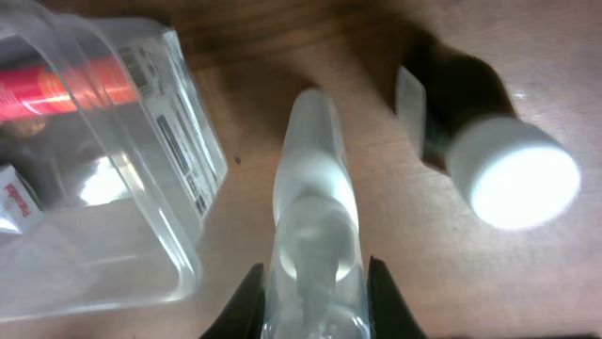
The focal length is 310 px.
Q: Could you check if the spot at <386, 107> is closer to the camera than 40 cm? (Y/N)
A: Y
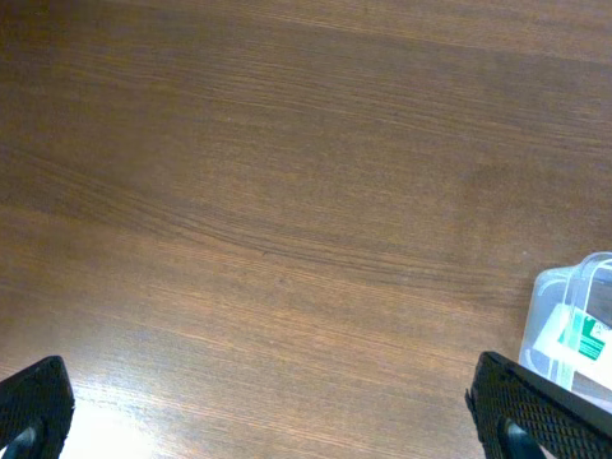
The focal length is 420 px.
Q: Could you check if the spot at <407, 131> is closer to the camera than 20 cm? (Y/N)
A: N
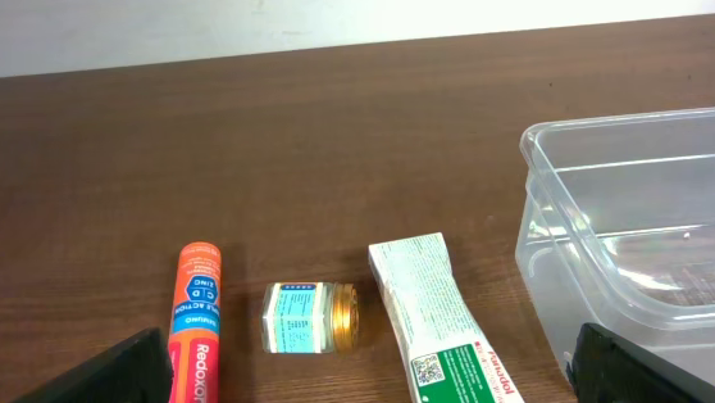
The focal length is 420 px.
Q: Could you check if the spot at <126, 309> is closer to the camera than 40 cm? (Y/N)
A: Y
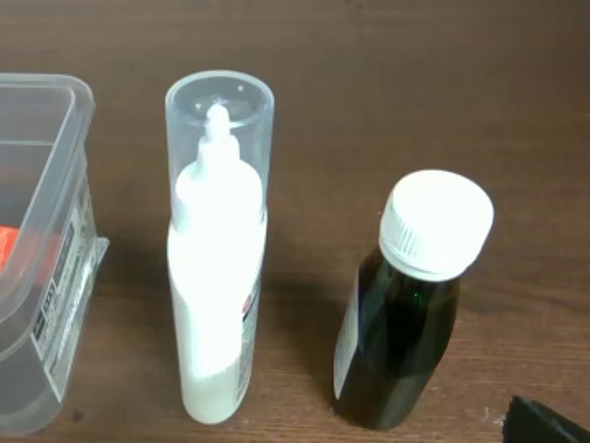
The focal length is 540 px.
Q: Could you check if the spot at <207, 291> is closer to the camera than 40 cm? (Y/N)
A: Y
